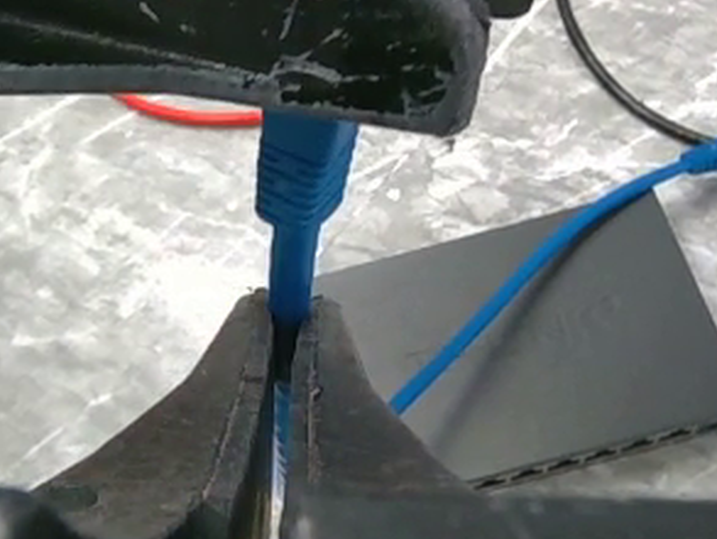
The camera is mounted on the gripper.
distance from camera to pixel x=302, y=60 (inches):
3.5
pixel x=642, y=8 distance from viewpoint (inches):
18.9
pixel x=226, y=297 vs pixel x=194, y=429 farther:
pixel x=226, y=297
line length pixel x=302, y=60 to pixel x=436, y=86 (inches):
0.5
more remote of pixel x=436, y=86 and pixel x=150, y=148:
pixel x=150, y=148
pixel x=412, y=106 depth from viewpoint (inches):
3.6
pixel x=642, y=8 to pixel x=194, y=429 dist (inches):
17.4
